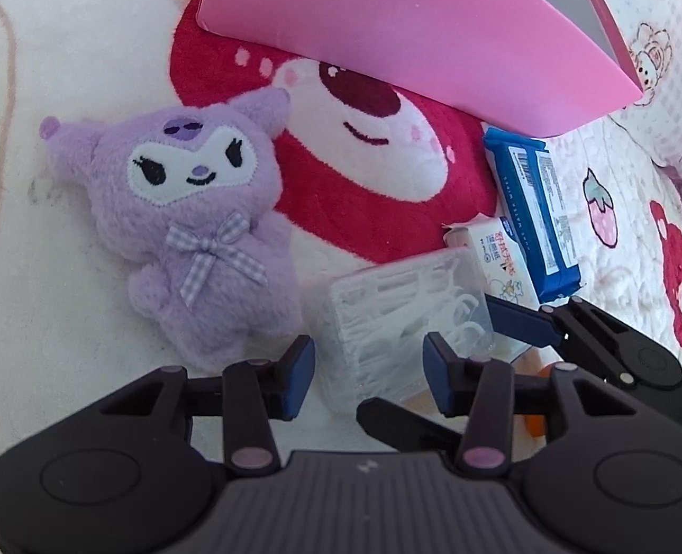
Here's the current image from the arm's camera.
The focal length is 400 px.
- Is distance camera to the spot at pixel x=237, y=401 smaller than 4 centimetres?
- no
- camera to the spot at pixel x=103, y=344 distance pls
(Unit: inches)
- 4.9 inches
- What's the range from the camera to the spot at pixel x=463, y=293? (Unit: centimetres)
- 17.2 centimetres
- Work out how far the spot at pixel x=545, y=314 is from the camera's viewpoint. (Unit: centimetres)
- 18.7 centimetres
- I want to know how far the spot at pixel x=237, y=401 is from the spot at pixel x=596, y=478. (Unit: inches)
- 2.9 inches
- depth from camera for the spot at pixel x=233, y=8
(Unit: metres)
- 0.156 metres
